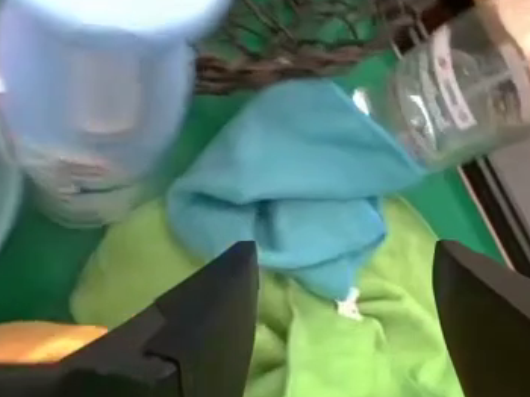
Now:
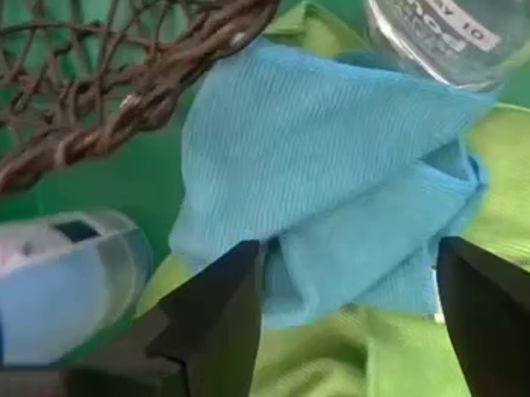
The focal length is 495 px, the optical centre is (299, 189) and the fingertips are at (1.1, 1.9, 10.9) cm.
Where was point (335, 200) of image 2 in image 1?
[327, 194]
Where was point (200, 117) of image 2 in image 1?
[270, 101]
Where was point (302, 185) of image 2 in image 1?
[308, 174]
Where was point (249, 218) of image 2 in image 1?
[268, 178]
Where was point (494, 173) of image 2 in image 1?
[388, 235]
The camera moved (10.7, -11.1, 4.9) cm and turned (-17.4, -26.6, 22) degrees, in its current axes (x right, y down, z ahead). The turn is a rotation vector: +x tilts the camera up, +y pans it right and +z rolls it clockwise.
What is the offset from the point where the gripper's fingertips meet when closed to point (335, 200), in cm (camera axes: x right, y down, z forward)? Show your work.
Match in image 1: (327, 194)
Lens distortion: small
Without the rotation = (327, 194) rotated by (17.4, 26.6, -22) degrees = (553, -35)
Parallax in y = -35 - 200 = -235 px
Pixels from centre = -35 - 189 = -224 px
Depth = (focal length * move down - pixels from centre * move ahead) / parallax = (495 * (-11.1) - (-224) * 4.9) / (-235) = (-5494.5 - (-1097.6)) / (-235) = -4396.9 / (-235) = 18.7 cm
Right of the camera = (x - centre x) * depth / focal length = (335 - 299) * 18.7 / 495 = 1.4 cm
Down from the camera = (y - centre y) * depth / focal length = (200 - 189) * 18.7 / 495 = 0.4 cm
From the fingertips = (right, down, depth) - fingertips = (1.4, 0.4, 18.7) - (1.1, 1.9, 10.9) = (0.3, -1.5, 7.8) cm
Between the fingers? no
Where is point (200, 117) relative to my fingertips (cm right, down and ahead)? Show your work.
Match in image 1: (270, 101)
Lens distortion: small
Without the rotation = (270, 101) rotated by (17.4, 26.6, -22) degrees = (445, -108)
Parallax in x = 445 - 200 = 245 px
Pixels from centre = 445 - 299 = 146 px
Depth = (focal length * move right - pixels from centre * move ahead) / parallax = (495 * 10.7 - 146 * 4.9) / 245 = (5296.5 - 715.4) / 245 = 4581.1 / 245 = 18.7 cm
Right of the camera = (x - centre x) * depth / focal length = (200 - 299) * 18.7 / 495 = -3.7 cm
Down from the camera = (y - centre y) * depth / focal length = (117 - 189) * 18.7 / 495 = -2.7 cm
From the fingertips = (right, down, depth) - fingertips = (-3.7, -2.7, 18.7) - (1.1, 1.9, 10.9) = (-4.8, -4.6, 7.8) cm
Between the fingers? no
